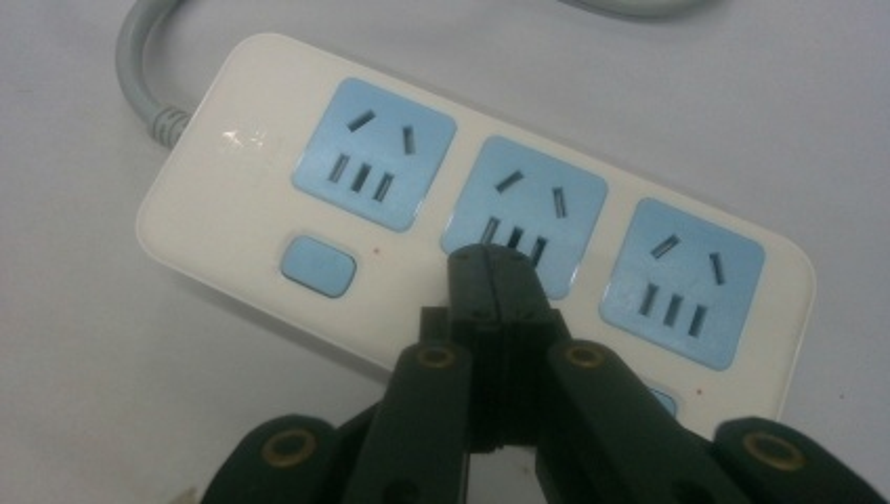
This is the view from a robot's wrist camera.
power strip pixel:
(315, 166)
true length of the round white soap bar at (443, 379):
Not in view
